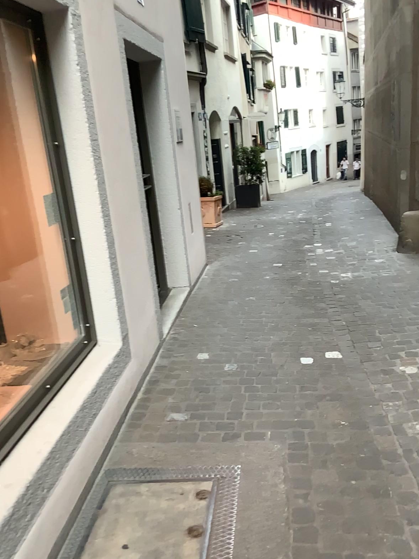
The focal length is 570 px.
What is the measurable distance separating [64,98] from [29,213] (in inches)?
23.8

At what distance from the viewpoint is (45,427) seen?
2.25 metres

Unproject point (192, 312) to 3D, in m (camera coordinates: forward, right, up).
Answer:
(4.92, -0.15, -0.29)

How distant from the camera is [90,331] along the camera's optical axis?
10.3 feet

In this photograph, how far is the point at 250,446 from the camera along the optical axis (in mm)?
2705

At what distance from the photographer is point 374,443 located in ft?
8.72

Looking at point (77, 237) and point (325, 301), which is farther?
point (325, 301)

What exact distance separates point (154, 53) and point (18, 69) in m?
1.98

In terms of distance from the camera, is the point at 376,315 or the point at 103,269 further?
the point at 376,315

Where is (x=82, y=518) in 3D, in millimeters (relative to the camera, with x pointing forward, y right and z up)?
(2281, -513, -966)

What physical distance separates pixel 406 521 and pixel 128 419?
5.02 feet

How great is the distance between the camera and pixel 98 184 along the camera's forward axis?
9.80 feet

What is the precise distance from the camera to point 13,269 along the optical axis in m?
3.02

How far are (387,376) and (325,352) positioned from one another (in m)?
0.53

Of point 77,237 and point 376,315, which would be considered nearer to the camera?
point 77,237

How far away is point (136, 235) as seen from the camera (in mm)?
3611

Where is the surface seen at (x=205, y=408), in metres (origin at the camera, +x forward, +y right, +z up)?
(3.13, -0.02, -0.71)

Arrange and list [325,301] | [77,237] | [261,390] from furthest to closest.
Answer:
[325,301]
[261,390]
[77,237]

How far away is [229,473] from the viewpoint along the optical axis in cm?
250

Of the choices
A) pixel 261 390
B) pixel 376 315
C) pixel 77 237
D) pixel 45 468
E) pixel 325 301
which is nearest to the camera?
pixel 45 468

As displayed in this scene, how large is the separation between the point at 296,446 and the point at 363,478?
1.22 feet

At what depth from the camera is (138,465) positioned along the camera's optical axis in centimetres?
262

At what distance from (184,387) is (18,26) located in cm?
213
